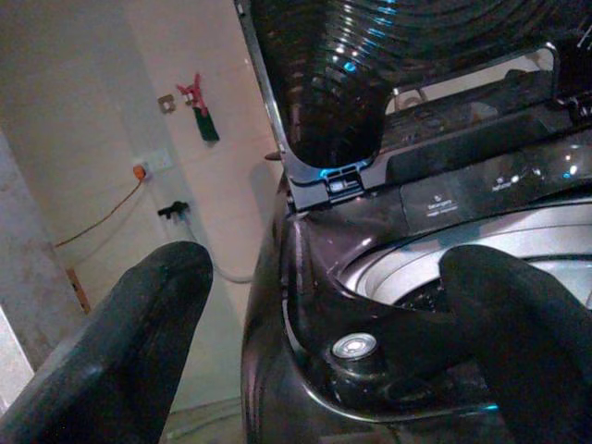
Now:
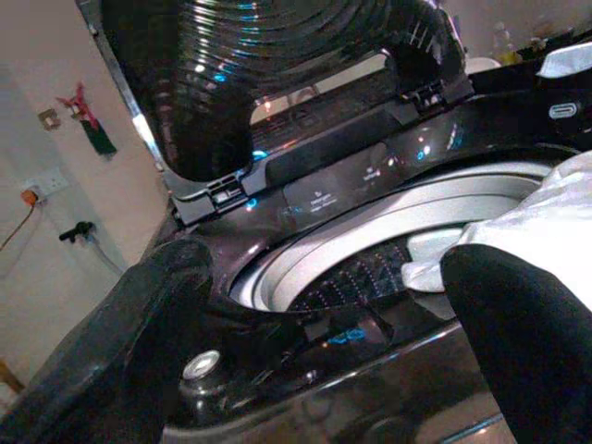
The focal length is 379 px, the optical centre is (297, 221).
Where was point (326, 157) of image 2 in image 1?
[454, 160]
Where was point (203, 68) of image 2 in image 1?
[343, 49]
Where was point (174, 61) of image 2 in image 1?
[314, 40]
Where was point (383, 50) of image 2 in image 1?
[548, 44]
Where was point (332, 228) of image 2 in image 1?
[442, 238]
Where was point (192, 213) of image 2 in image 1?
[306, 199]
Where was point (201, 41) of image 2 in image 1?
[345, 19]
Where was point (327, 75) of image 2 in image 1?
[475, 69]
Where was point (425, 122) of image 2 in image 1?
[578, 134]
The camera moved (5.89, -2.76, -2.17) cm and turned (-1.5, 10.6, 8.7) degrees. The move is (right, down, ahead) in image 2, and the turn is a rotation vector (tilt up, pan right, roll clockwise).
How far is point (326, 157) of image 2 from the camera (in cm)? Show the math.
In image 1: (454, 160)
Lens distortion: small
Corrected for the turn = (454, 160) rotated by (1.5, -10.6, -8.7) degrees = (367, 137)
Disparity in x = 367 - 326 = 41 px
Pixels from centre = 367 - 297 = 70 px
Depth = (focal length * move right - pixels from centre * move ahead) / disparity = (379 * 5.89 - 70 * (-2.17)) / 41 = (2232.31 - (-151.9)) / 41 = 2384.21 / 41 = 58.2 cm
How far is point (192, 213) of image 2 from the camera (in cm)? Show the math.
In image 1: (306, 199)
Lens distortion: small
Corrected for the turn = (306, 199) rotated by (1.5, -10.6, -8.7) degrees = (231, 193)
Disparity in x = 231 - 192 = 39 px
Pixels from centre = 231 - 297 = -66 px
Depth = (focal length * move right - pixels from centre * move ahead) / disparity = (379 * 5.89 - (-66) * (-2.17)) / 39 = (2232.31 - 143.22) / 39 = 2089.09 / 39 = 53.6 cm
